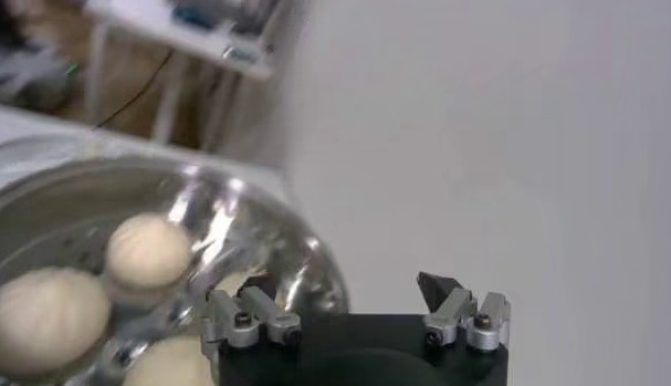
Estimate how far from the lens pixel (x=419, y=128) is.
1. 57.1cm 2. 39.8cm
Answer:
1
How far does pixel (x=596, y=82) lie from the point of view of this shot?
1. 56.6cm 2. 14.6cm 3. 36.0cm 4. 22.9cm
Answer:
3
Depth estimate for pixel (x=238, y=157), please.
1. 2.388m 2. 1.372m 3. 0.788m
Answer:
2
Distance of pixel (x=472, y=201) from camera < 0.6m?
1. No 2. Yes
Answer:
2
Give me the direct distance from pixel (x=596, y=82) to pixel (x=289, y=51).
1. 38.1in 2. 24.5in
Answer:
1
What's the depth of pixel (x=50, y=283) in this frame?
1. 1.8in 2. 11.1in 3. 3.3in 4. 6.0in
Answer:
2
